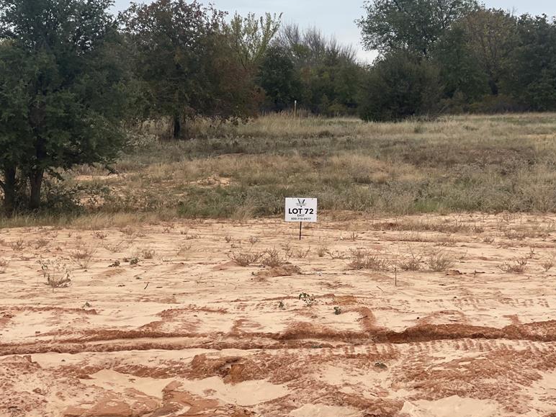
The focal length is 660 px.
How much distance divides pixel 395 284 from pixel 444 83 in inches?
1932

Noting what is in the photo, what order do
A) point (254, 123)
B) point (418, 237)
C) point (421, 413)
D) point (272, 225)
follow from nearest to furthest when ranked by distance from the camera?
1. point (421, 413)
2. point (418, 237)
3. point (272, 225)
4. point (254, 123)

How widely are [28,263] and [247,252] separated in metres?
2.87

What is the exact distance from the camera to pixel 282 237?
10.9 metres

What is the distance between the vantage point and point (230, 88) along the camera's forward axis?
3249 centimetres

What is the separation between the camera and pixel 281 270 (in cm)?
799

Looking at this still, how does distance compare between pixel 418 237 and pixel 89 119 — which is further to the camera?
pixel 89 119

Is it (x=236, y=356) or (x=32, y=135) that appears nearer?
(x=236, y=356)

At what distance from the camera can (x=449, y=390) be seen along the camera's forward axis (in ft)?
15.6

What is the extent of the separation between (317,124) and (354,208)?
86.9ft

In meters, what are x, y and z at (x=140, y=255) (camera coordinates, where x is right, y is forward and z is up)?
(-1.89, 9.22, -0.64)

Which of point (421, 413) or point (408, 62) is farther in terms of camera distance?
point (408, 62)

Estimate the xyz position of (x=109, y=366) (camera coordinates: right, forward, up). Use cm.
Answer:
(-133, 533, -125)

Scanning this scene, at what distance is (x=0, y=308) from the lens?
6.59m

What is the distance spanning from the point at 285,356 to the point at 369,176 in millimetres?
13696

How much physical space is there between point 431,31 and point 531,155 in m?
46.9

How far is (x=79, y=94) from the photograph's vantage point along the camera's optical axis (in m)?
14.1

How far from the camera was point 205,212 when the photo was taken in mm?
13928

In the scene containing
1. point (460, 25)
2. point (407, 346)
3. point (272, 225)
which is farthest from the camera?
point (460, 25)

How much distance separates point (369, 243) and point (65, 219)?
629cm

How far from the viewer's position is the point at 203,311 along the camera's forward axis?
637 centimetres

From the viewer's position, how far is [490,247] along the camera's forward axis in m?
9.56

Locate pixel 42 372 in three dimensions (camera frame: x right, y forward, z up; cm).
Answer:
(-181, 521, -126)
